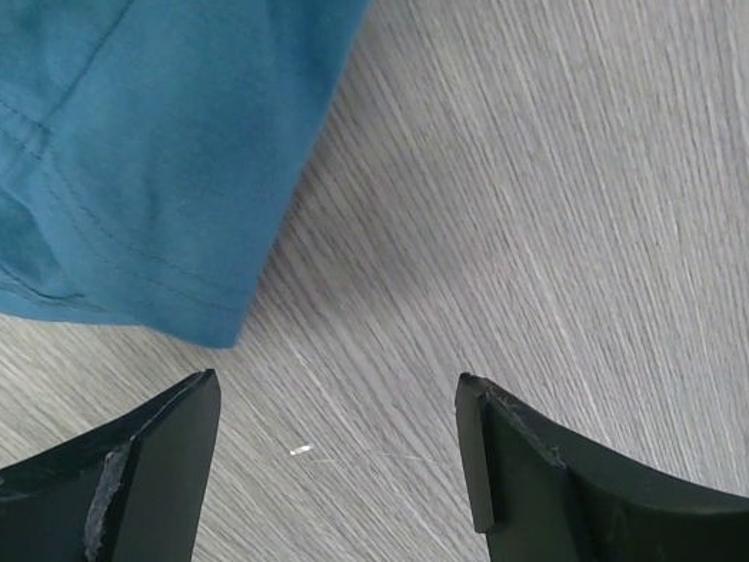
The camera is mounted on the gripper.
Operator: Does the cloth near (x=100, y=136) lie left or right of the jaws?
Robot: left
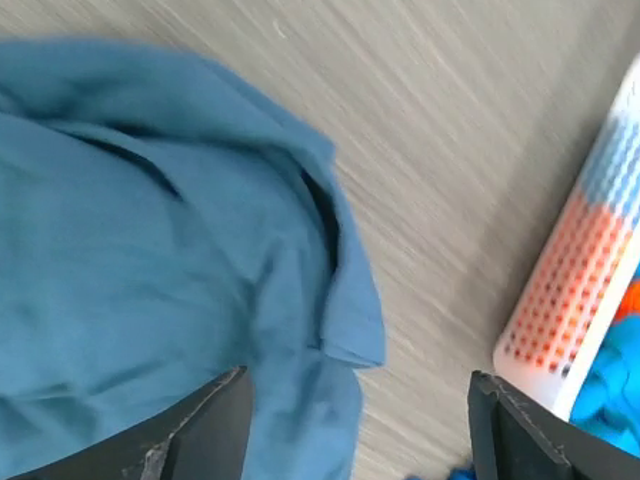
Operator: Does the bright blue cloth near (x=632, y=405) lie left or right of the jaws?
Robot: right
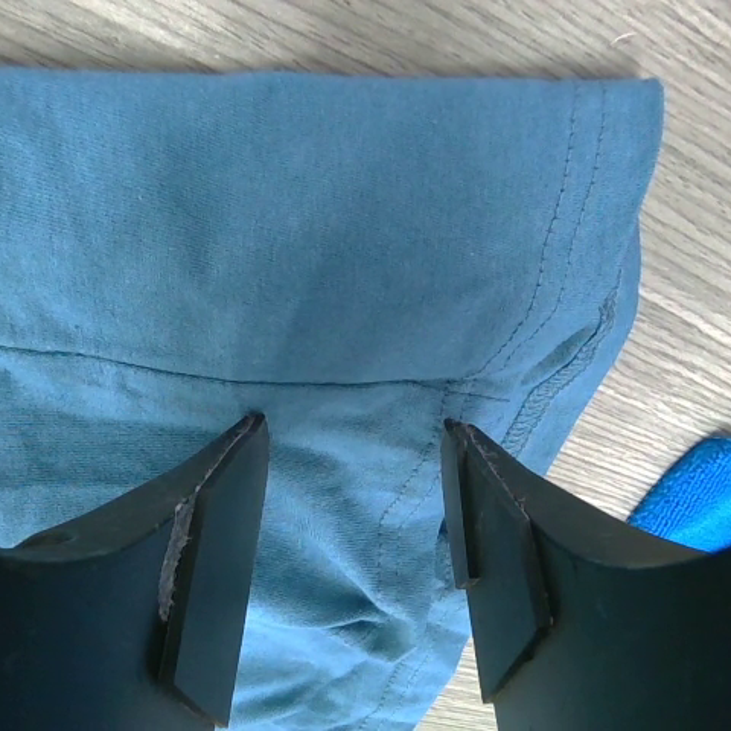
Operator: Does the cloth near (x=130, y=262) lie left or right of the jaws?
Robot: left
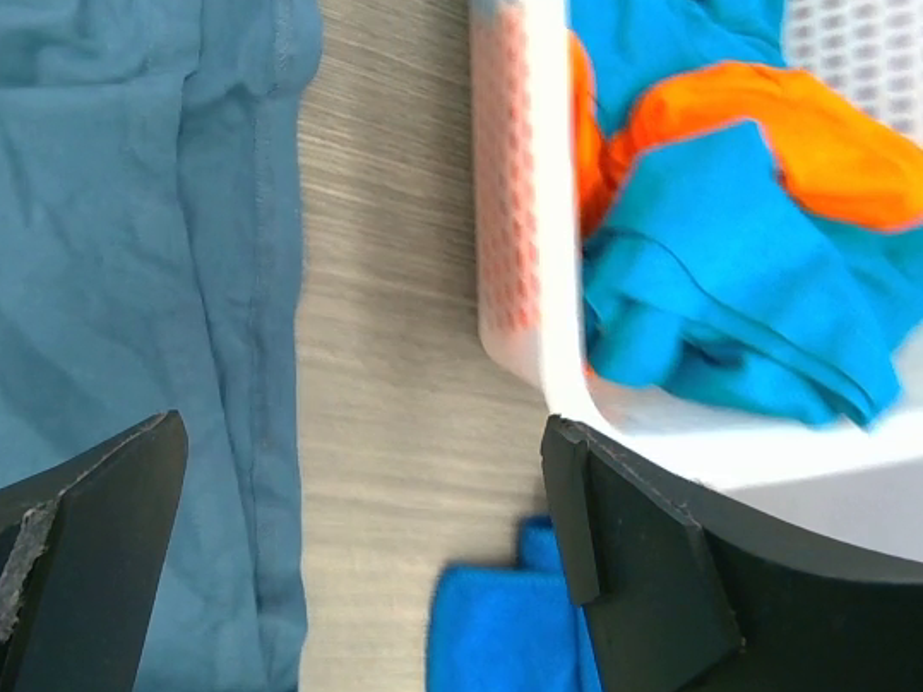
Operator: Does the bright blue cloth near (x=514, y=682) lie left or right of the jaws?
Robot: right
